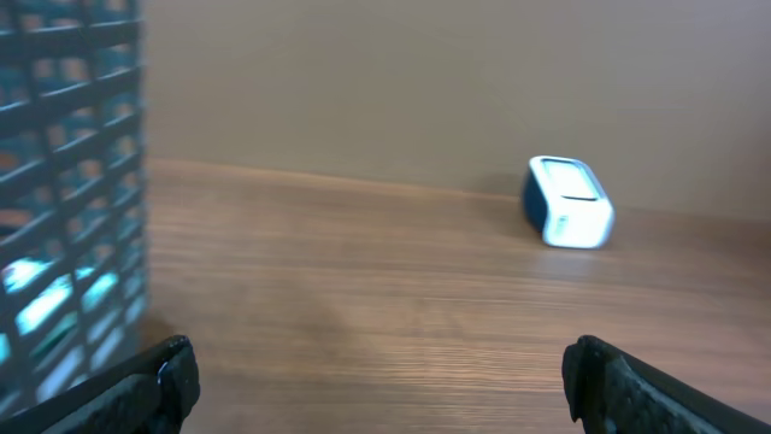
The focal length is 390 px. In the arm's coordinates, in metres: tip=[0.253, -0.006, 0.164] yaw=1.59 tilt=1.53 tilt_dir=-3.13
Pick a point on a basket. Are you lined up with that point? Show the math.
Basket: pixel (60, 113)
Going straight down, the gripper lands: below the image
Error right in the image ~ -0.134 m
Error up in the image ~ 0.087 m
Image right, in the arm's axes = (cos(yaw), sin(yaw)) = (cos(1.59), sin(1.59)) = (-0.019, 1.000)
Image up, in the arm's axes = (-sin(yaw), cos(yaw)) = (-1.000, -0.019)
Move = error right * image right + error up * image up = -0.134 * (-0.019, 1.000) + 0.087 * (-1.000, -0.019) = (-0.084, -0.136) m
Target = tip + move = (0.253, -0.006) + (-0.084, -0.136) = (0.169, -0.142) m
Distance to move = sqrt((-0.084)**2 + (-0.136)**2) = 0.160 m
Lined up (within 0.02 m)? 0.160 >= 0.02, so no
